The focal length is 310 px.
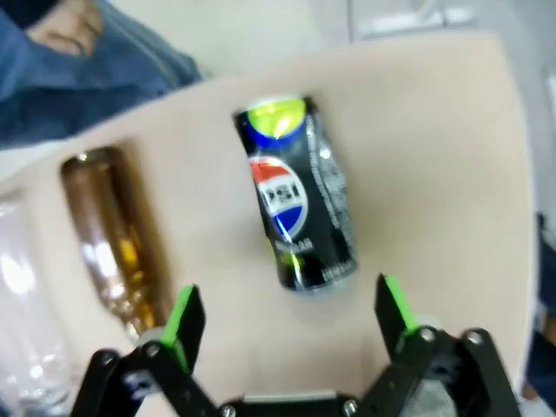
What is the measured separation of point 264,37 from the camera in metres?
0.947

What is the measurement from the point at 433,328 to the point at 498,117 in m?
0.186

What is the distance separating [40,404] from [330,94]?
22.57 inches

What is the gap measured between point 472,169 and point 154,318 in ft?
0.869

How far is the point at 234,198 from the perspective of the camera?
0.734 ft

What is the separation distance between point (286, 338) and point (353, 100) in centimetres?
18.6

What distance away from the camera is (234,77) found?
0.210m

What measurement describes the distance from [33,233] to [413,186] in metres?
0.349

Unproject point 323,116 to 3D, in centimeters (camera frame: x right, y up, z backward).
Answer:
(3.1, 6.6, -20.7)

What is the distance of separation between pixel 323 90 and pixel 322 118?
0.020 m

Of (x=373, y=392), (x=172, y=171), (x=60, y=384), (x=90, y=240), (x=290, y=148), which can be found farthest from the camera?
(x=60, y=384)

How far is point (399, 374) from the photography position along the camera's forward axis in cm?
7.6

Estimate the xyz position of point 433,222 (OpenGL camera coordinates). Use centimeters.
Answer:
(11.3, -0.6, -21.1)

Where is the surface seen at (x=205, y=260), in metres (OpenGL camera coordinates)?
(-0.055, -0.035, -0.235)

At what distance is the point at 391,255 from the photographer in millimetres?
219

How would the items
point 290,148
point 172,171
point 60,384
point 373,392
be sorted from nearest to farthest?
1. point 373,392
2. point 290,148
3. point 172,171
4. point 60,384

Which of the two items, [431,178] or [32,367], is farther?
[32,367]

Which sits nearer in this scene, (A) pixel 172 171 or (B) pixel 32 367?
(A) pixel 172 171

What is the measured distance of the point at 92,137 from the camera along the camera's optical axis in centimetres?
23.0

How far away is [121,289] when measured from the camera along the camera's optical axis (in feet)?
0.668

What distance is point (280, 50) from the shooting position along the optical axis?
0.952 m

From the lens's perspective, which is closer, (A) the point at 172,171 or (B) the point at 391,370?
(B) the point at 391,370

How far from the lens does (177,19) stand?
962mm
